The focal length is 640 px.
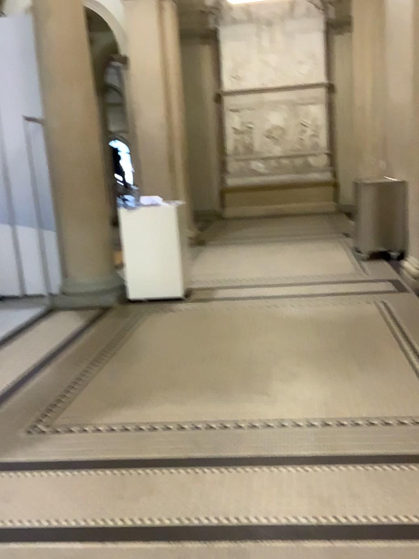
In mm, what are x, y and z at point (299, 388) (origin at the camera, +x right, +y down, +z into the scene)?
(567, 686, 3996)

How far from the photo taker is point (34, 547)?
2469 millimetres

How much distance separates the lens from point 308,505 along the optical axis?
2642 millimetres

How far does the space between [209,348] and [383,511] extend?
2.44 meters

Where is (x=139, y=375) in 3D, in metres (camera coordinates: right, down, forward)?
(-0.48, 0.67, 4.43)

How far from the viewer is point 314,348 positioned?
4667 millimetres

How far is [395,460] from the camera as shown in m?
2.97

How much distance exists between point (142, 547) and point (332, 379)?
2.01m

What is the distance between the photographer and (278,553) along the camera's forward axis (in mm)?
2291

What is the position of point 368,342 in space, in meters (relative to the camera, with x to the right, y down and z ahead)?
(1.19, 0.47, 4.71)

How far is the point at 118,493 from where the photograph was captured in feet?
9.45

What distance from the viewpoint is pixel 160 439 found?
11.2ft

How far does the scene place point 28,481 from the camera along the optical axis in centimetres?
304

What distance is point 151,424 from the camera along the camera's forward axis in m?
3.64
